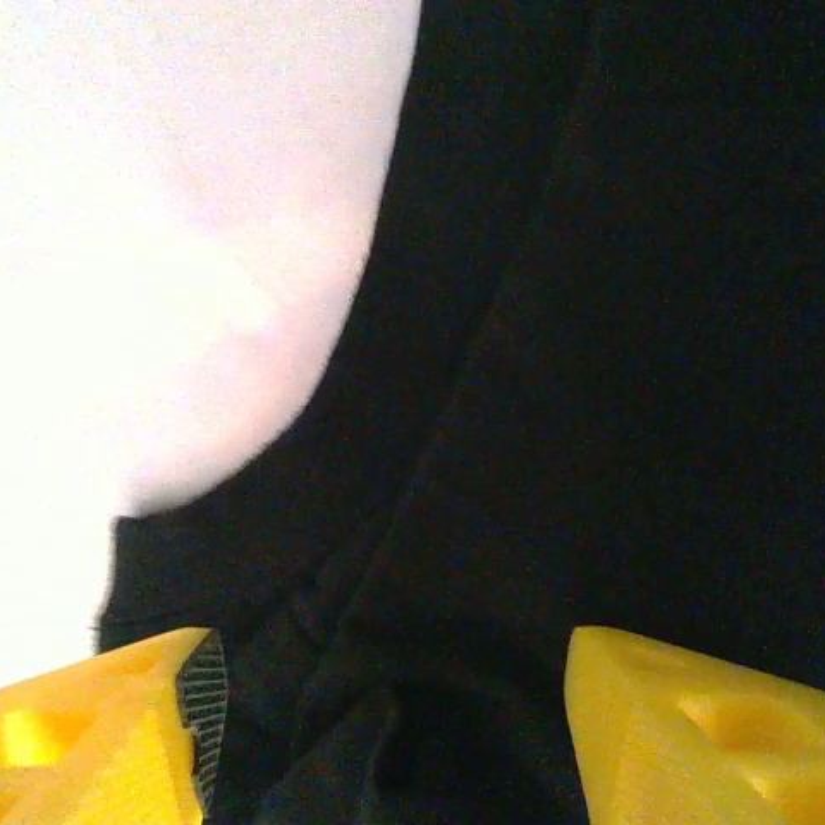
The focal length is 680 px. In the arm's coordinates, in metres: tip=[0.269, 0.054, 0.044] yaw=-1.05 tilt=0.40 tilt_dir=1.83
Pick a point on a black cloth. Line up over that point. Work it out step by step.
Black cloth: pixel (624, 394)
Spot straight below the gripper: (445, 573)
Gap right in the picture ≈ 0.025 m
Gap up in the picture ≈ 0.034 m
Picture right, in the arm's axes = (cos(yaw), sin(yaw)) = (cos(-1.05), sin(-1.05)) = (0.498, -0.867)
Picture up, in the arm's axes = (-sin(yaw), cos(yaw)) = (0.867, 0.498)
Move = gap right × picture right + gap up × picture up = 0.025 × (0.498, -0.867) + 0.034 × (0.867, 0.498) = (0.042, -0.005) m
Target = tip + move = (0.269, 0.054) + (0.042, -0.005) = (0.311, 0.049) m
Distance to move = √(0.042² + (-0.005)²) = 0.042 m
Already lined up (within 0.02 m)? 0.042 ≥ 0.02, so no
